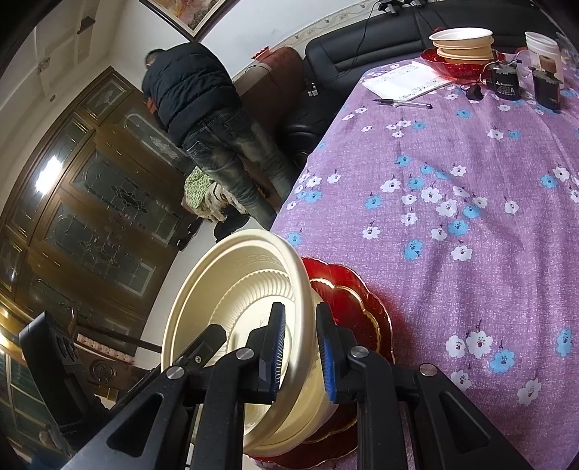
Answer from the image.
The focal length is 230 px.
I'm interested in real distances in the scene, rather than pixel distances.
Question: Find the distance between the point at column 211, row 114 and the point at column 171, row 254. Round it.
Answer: 2.5 meters

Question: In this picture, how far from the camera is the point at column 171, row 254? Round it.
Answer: 2.8 meters

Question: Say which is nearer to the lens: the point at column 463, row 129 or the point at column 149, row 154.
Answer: the point at column 463, row 129

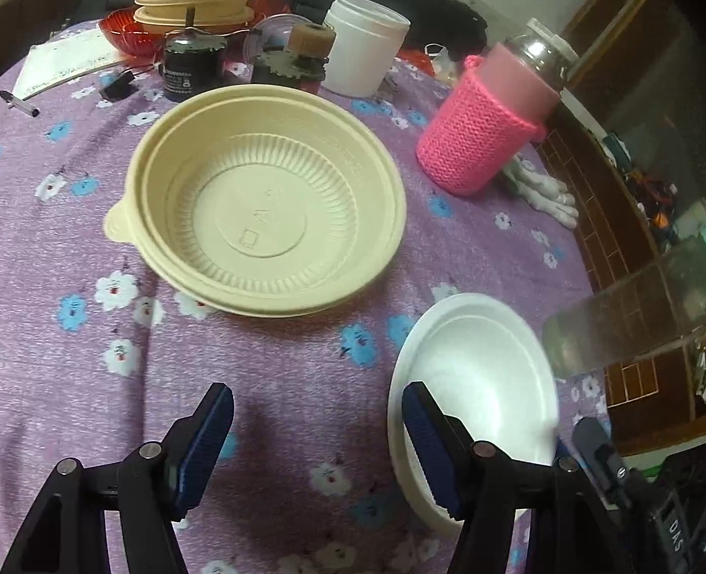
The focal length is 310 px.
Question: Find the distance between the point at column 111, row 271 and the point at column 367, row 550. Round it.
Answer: 0.2 meters

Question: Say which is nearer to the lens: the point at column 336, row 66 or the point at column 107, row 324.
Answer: the point at column 107, row 324

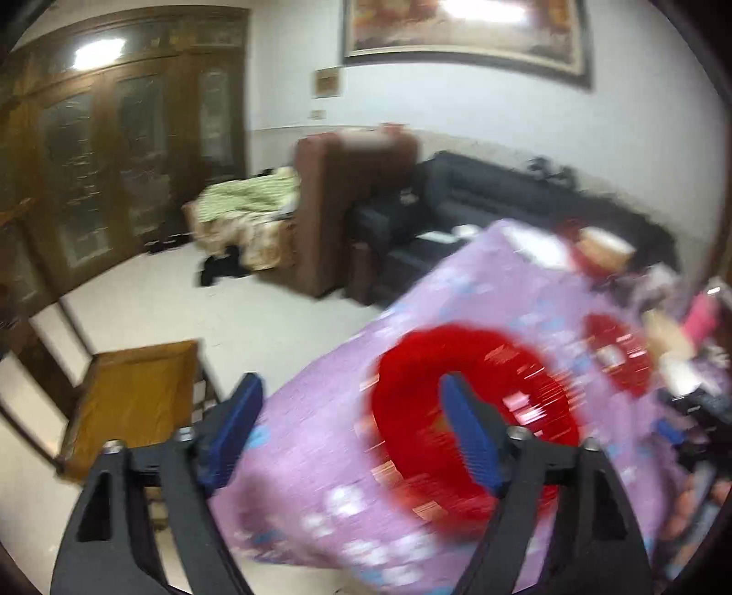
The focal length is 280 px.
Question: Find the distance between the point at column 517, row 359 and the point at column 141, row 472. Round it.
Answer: 0.3 meters

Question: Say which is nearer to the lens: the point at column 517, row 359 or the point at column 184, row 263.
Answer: the point at column 517, row 359

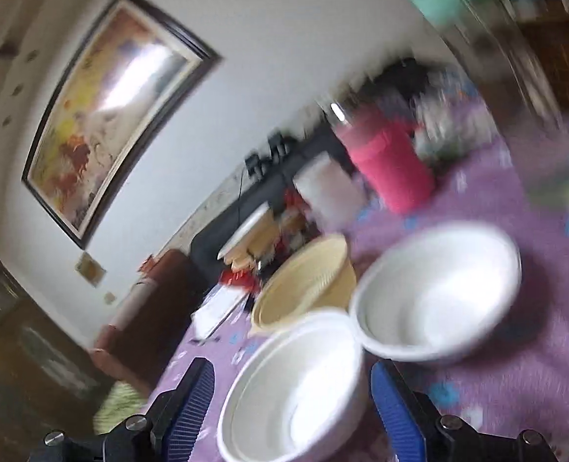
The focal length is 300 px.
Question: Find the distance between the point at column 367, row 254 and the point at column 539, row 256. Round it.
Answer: 0.2 meters

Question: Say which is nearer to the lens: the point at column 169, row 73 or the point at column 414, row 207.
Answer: the point at column 414, row 207

